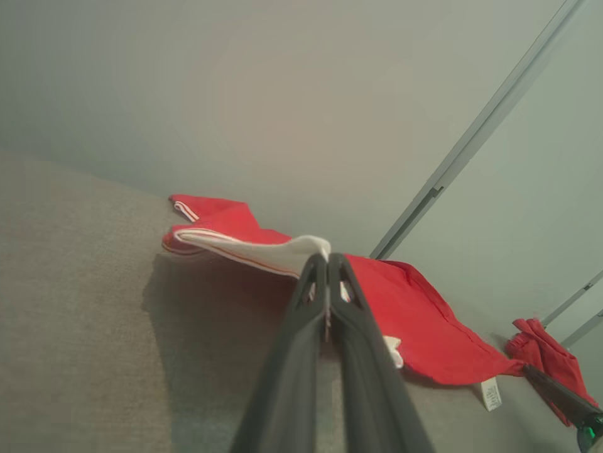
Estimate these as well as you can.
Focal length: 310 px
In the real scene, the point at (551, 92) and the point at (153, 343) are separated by 88.6 cm, point to point.
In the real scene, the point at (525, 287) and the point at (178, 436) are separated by 123.7 cm, point to point.
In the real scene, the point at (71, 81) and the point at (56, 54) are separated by 3.9 cm, point to point.
